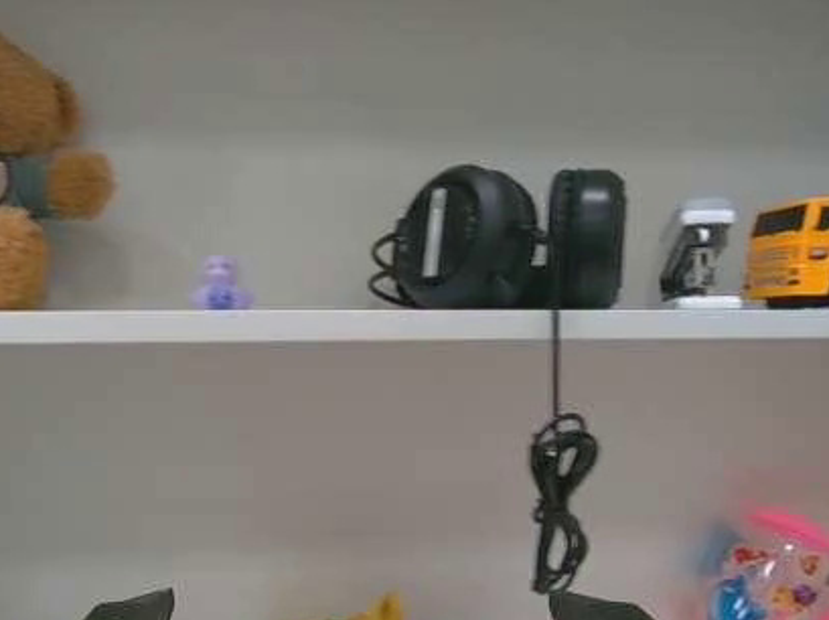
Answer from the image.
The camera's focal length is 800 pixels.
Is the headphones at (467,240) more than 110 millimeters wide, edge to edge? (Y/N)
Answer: N
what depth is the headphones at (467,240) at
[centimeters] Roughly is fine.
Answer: 50 centimeters
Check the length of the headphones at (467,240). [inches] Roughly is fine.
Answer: 6 inches
